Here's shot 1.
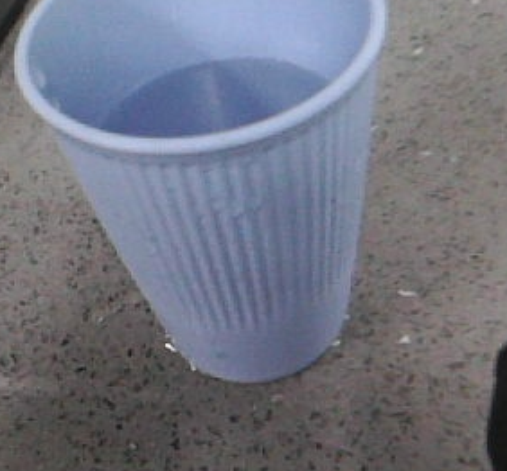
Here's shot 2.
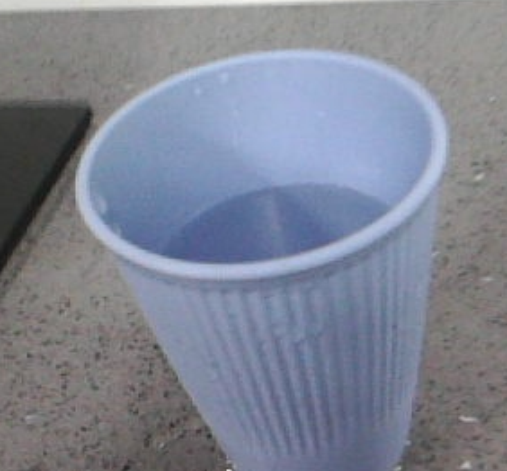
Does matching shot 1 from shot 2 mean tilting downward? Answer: yes
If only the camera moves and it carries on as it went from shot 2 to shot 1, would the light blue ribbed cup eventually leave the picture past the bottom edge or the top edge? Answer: the top edge
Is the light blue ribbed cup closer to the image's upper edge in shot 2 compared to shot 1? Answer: no
